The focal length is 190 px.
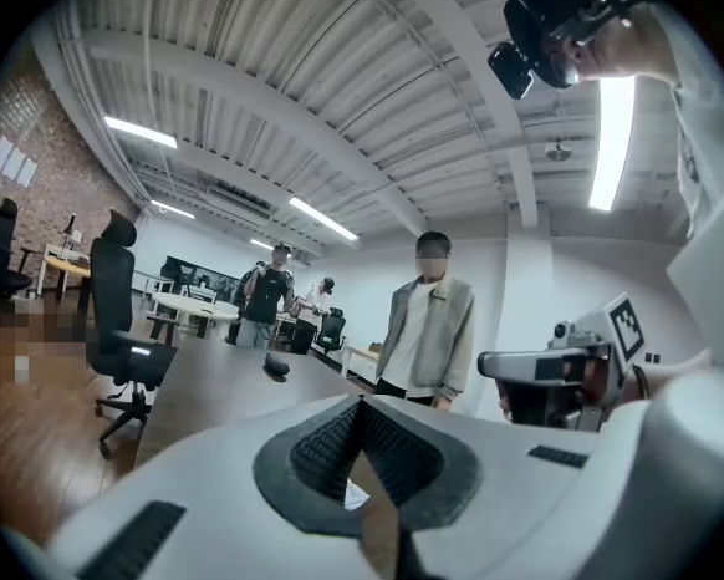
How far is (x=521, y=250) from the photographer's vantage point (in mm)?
1820

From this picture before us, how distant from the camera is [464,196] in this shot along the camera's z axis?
7.287 feet

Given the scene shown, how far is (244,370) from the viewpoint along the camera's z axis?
651 millimetres

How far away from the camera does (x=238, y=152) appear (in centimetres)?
219.7

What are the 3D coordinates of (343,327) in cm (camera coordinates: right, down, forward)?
(-38.6, 81.6, 395.4)

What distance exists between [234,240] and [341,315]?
11.991ft

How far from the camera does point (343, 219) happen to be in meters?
3.711

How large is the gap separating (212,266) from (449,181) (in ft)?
18.380

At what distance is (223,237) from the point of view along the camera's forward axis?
4326 millimetres

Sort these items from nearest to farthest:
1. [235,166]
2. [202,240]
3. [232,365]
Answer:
[232,365]
[235,166]
[202,240]

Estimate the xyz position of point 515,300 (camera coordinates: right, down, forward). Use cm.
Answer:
(170.8, 9.8, 176.0)

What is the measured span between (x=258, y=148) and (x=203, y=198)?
2.249m

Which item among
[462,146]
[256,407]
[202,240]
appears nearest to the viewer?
[256,407]

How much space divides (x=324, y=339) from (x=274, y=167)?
323.5 centimetres

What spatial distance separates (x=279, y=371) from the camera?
2.344ft

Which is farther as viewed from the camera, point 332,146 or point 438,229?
point 438,229

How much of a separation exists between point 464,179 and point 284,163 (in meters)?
2.492

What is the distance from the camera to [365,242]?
4.132 meters

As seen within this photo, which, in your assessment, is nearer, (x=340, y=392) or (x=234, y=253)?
(x=340, y=392)

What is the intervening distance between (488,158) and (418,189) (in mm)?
1015

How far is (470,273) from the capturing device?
7.875 ft

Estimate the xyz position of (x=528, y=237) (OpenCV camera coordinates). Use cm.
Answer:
(197.0, -65.2, 179.1)
